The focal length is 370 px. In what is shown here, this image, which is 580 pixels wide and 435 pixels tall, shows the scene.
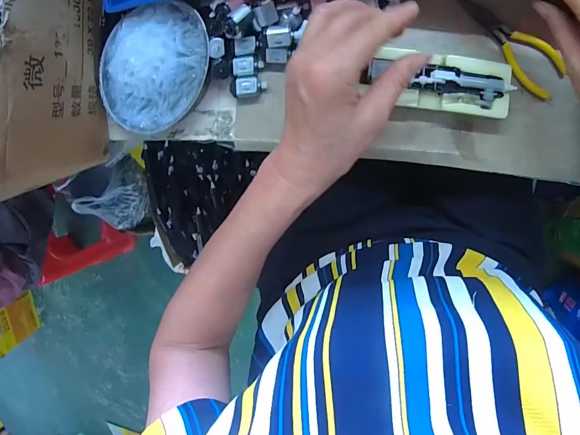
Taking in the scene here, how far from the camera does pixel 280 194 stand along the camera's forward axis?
0.249 m

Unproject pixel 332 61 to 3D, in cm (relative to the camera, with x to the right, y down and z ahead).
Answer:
(2.1, -8.7, 19.3)

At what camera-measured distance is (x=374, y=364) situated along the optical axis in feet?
0.611

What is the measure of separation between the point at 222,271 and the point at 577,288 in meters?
1.066

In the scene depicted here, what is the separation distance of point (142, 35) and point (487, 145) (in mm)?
348

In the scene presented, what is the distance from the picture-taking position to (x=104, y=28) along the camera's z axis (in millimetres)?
346

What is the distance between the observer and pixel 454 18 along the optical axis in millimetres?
272

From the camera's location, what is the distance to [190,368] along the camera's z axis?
283 millimetres

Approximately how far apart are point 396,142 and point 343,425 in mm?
239

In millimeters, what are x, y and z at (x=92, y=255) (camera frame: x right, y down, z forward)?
(-644, 121, 1068)

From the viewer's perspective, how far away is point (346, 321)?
0.221 meters

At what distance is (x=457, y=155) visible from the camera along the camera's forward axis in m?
0.301

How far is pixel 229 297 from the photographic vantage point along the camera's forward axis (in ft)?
0.952

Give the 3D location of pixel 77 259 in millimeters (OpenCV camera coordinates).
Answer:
(-638, 123, 964)

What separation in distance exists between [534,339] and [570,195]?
42.59 inches

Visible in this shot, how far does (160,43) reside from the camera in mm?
322
